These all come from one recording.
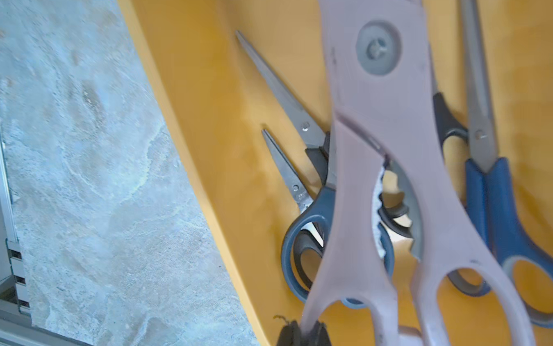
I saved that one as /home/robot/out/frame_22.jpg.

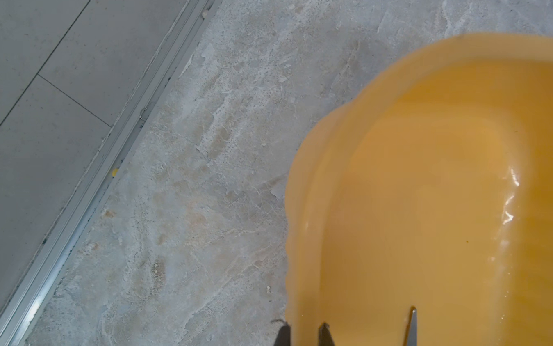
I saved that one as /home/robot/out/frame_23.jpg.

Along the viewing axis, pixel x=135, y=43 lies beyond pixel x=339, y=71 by 66 millimeters.
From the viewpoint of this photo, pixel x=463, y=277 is 156 millimeters away.
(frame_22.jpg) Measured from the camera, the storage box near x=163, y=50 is 120 millimeters away.
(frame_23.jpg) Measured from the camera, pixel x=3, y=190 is 270 millimeters away.
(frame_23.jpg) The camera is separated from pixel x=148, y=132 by 283 millimeters.
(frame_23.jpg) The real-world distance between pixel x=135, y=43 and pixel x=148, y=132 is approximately 122 millimeters.
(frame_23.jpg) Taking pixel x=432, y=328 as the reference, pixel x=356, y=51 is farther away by 120 millimeters.
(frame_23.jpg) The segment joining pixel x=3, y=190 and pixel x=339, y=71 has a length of 320 millimeters.
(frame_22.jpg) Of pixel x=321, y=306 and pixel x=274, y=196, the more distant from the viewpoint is pixel x=274, y=196.
